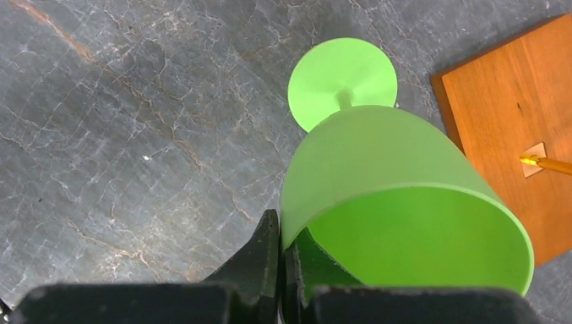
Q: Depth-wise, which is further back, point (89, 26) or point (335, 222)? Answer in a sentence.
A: Point (89, 26), it's more distant.
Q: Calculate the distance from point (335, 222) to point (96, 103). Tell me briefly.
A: 0.204 meters or so.
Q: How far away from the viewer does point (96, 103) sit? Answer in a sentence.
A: It's about 0.269 meters away.
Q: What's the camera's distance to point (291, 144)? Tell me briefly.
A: Estimated at 0.300 meters.
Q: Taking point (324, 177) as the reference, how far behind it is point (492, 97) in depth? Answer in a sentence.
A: Depth difference is 0.187 meters.
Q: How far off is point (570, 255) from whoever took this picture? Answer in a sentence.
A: That's 0.376 meters.
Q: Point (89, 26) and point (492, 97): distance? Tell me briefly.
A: roughly 0.312 meters
